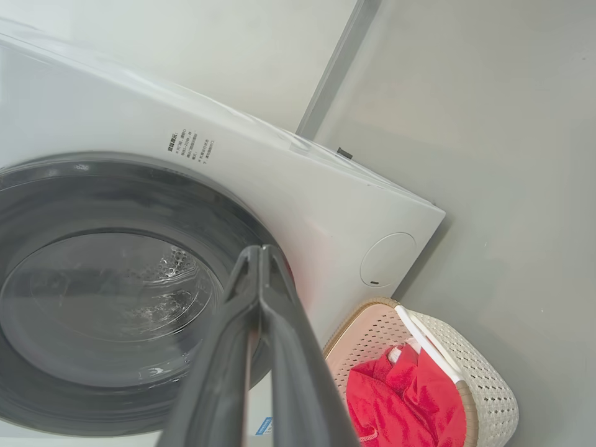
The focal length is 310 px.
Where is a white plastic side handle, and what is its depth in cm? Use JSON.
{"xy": [452, 373], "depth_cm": 33.0}
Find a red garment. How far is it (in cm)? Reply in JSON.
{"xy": [403, 395], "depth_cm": 46.0}
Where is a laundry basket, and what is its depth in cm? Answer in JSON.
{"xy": [380, 325], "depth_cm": 47.9}
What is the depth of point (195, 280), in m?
0.477
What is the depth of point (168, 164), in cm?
34.9
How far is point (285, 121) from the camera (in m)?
1.009
